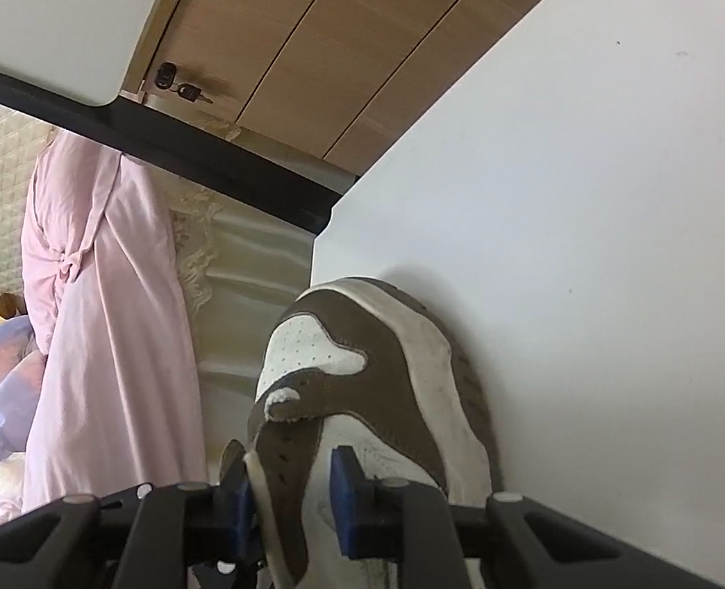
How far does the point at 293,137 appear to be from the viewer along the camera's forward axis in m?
0.736

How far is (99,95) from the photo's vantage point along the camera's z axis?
0.315 m

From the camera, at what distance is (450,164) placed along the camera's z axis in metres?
0.288

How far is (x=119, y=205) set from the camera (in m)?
0.679

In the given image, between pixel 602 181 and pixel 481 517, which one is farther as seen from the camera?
pixel 602 181

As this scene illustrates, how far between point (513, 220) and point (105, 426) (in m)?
0.486

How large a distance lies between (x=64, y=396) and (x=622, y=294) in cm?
57.5

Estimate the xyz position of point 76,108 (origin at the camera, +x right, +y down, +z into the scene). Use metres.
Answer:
(-0.200, -0.140, 0.316)

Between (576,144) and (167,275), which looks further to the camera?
(167,275)

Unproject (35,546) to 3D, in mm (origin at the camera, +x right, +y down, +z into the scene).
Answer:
(-51, 39, 63)

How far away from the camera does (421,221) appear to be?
0.973 feet

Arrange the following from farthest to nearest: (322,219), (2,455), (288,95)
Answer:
(2,455) > (288,95) > (322,219)

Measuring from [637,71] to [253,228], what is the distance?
2.146ft

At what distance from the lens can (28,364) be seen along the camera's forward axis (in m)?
1.013

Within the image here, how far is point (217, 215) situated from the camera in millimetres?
750

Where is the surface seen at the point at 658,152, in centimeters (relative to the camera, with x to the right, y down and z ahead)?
(11.6, -5.6, 17.2)

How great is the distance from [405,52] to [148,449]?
0.580 metres

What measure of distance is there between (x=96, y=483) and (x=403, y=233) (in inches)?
16.59

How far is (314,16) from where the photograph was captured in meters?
0.574

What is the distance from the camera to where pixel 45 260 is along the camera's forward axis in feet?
2.399

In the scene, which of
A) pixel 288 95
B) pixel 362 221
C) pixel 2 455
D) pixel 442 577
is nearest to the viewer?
pixel 442 577

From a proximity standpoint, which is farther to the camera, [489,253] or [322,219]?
[322,219]

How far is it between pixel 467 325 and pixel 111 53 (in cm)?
27.7
